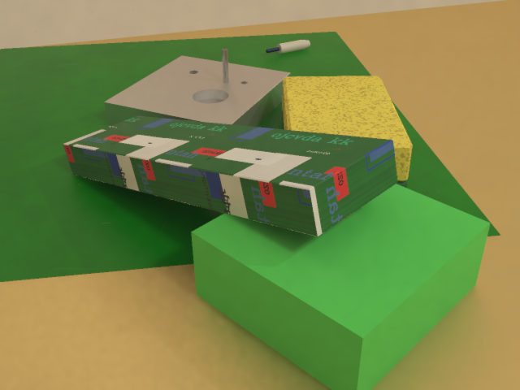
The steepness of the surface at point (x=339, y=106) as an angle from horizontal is 0 degrees.
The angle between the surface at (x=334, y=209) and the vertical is 14 degrees.
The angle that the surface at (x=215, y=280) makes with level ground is 90 degrees.
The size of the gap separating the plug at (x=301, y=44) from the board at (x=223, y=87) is 7.5 cm.
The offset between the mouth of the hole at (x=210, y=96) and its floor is 0.8 cm.
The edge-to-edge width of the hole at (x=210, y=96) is 2.7 cm.
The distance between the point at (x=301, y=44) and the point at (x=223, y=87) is 15.3 cm.
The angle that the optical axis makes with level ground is 32 degrees.
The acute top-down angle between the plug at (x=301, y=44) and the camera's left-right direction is 28 degrees.
